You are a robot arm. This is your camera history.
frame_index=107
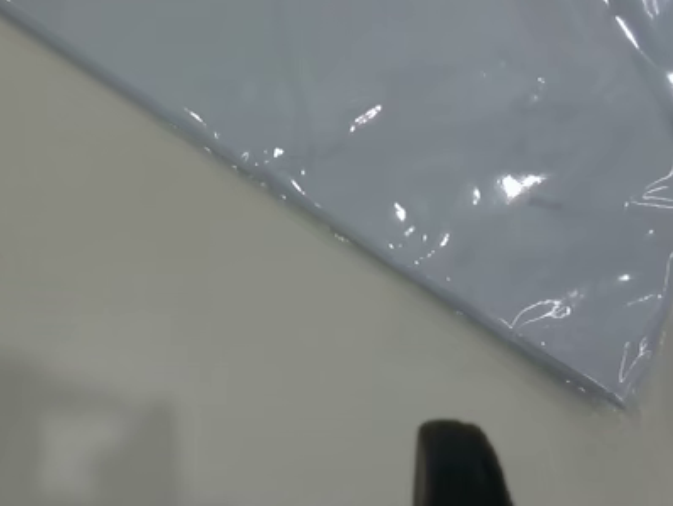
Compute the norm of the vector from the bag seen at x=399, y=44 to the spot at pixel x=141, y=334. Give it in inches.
6.6
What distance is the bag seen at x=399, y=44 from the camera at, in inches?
17.6
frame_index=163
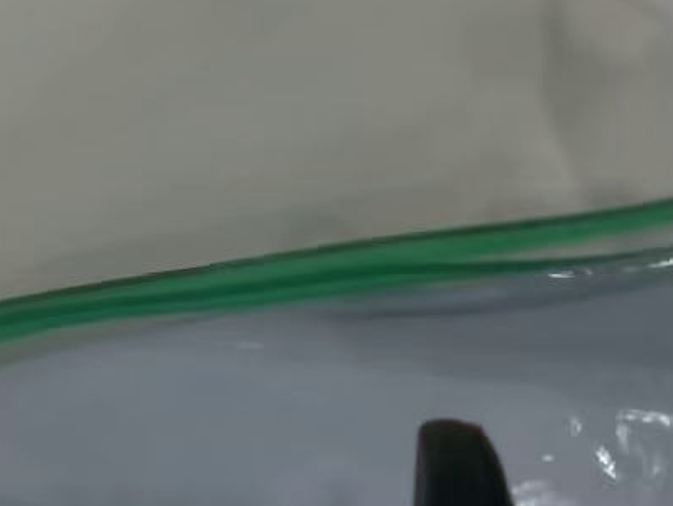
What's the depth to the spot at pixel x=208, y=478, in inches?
13.2
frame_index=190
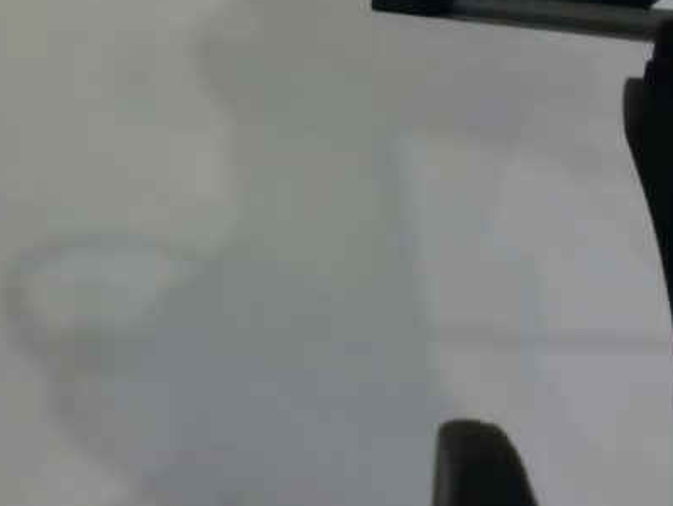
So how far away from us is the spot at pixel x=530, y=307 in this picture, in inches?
14.6
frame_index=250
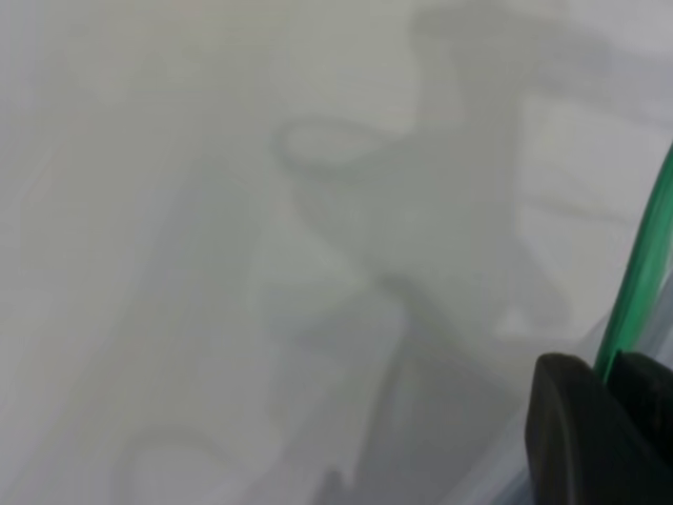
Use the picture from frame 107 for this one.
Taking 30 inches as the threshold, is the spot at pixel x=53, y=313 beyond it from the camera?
nope
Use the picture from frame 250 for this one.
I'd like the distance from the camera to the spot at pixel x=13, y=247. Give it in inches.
10.2
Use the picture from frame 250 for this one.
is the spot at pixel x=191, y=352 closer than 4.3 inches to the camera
nope
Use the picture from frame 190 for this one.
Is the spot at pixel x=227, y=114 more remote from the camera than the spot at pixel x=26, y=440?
yep
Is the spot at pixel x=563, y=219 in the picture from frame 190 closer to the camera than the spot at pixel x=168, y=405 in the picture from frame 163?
nope
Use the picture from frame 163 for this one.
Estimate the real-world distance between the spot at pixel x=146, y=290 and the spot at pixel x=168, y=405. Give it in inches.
1.5
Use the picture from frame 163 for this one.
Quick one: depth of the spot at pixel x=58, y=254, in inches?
13.9
